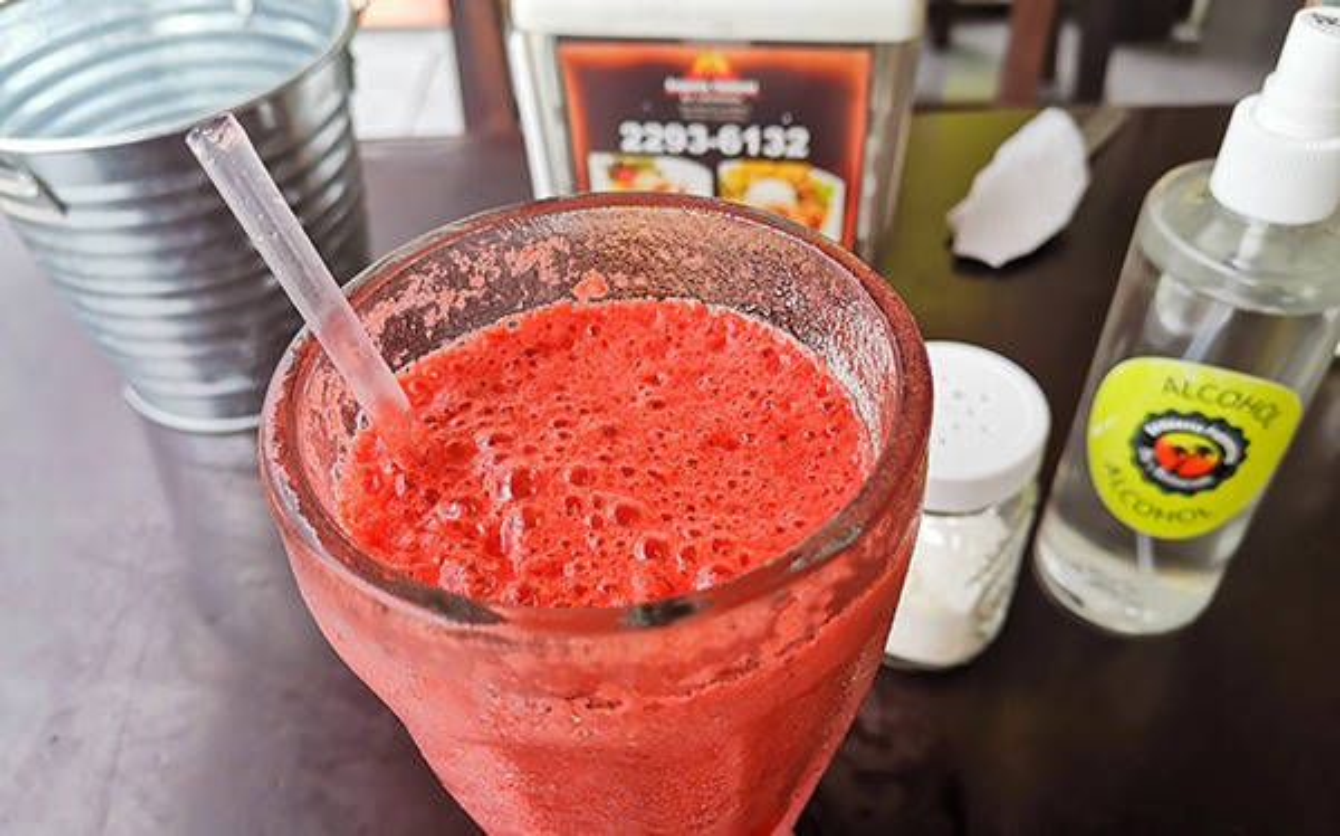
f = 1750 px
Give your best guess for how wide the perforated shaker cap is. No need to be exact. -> About 36 millimeters
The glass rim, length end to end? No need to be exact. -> About 108 millimeters
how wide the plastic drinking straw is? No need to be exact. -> About 8 millimeters
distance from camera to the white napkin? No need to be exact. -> About 530 millimeters
